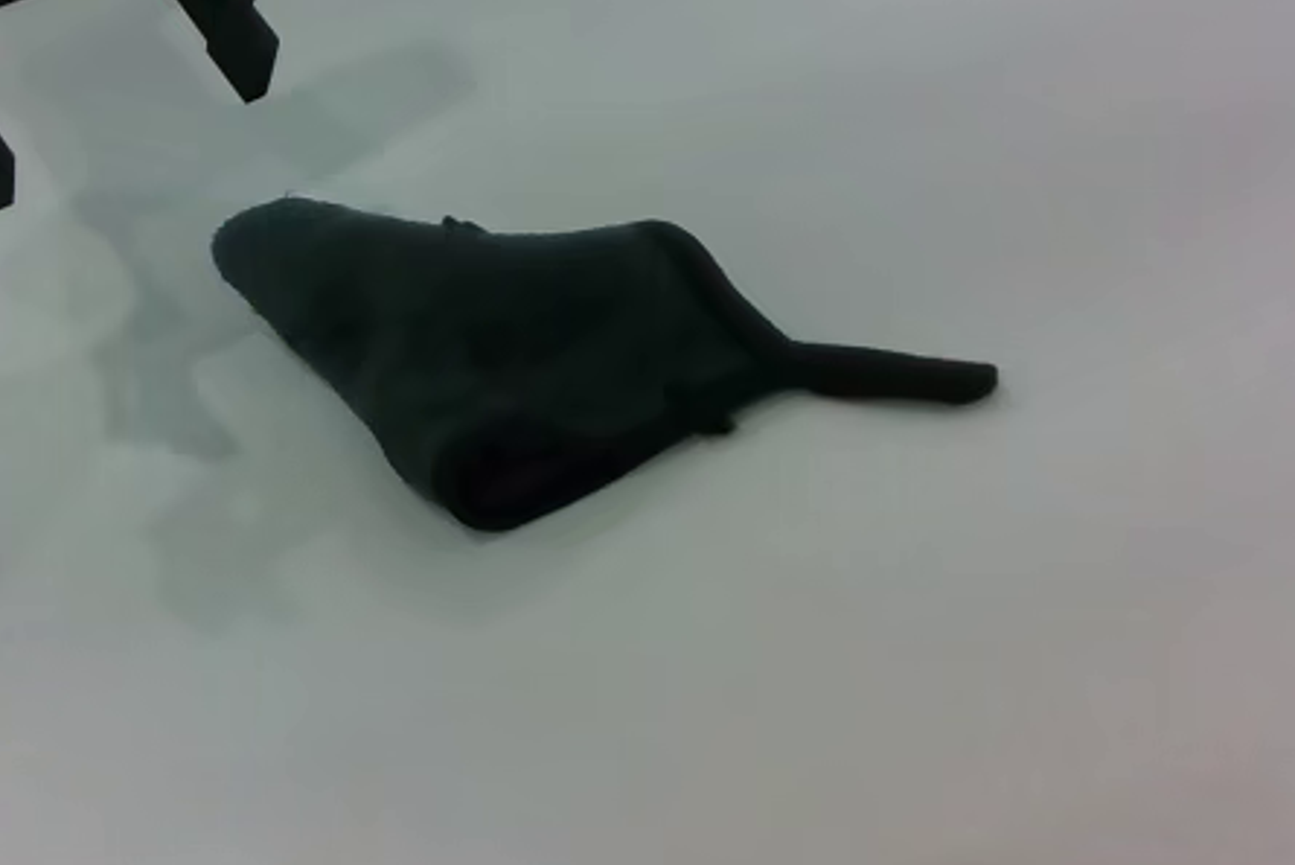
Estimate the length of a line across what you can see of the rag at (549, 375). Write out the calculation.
Real span ≈ 15.4 cm
Endpoints: (305, 359), (973, 403)
Span in the image = √((973 - 305)² + (403 - 359)²) = 669 px
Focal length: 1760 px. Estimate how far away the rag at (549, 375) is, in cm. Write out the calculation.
Distance from the camera = focal length · real span / span in the image = 1760 · 15.4 / 669 = 40.5 cm
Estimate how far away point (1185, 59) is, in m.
0.47
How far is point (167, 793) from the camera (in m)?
0.35
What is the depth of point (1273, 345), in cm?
38.0
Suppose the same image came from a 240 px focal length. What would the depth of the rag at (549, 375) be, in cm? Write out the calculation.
Distance from the camera = focal length · real span / span in the image = 240 · 15.4 / 669 = 5.5 cm
